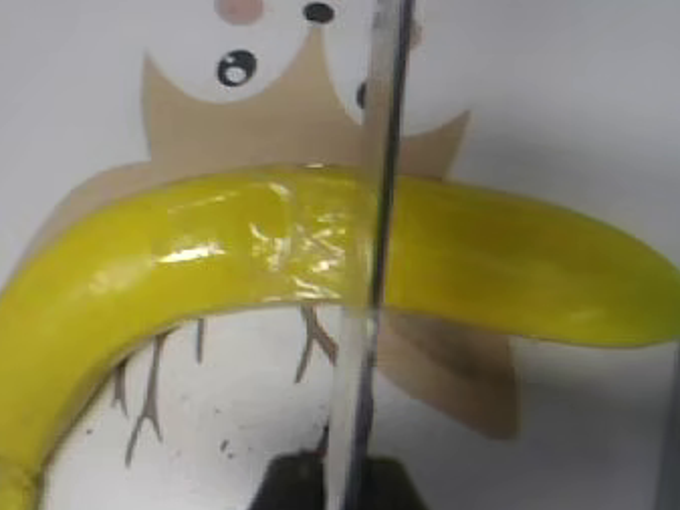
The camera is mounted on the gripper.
- Need depth of the spot at pixel x=565, y=357 from the camera. No need to be exact.
- Roughly 25 cm
- Give me the range from the camera to the spot at pixel x=81, y=371. No need to be exact.
- Roughly 23 cm
- Say whether the spot at pixel x=144, y=186 is located less than 50 cm from the camera that shot this. (Y/N)
- Y
- I want to know how far the spot at pixel x=188, y=442 is from the camera. No need to be exact.
- Roughly 25 cm
- How far apart are the spot at pixel x=144, y=186 and the spot at pixel x=565, y=357 in real space, point to point? No need to be exact.
- Roughly 12 cm
- depth of the spot at pixel x=93, y=269
No need to be exact.
- Roughly 23 cm
- Depth reading at the spot at pixel x=650, y=208? No need to be exact.
- Roughly 25 cm
- Depth reading at the spot at pixel x=570, y=428? No need to be exact.
- Roughly 25 cm
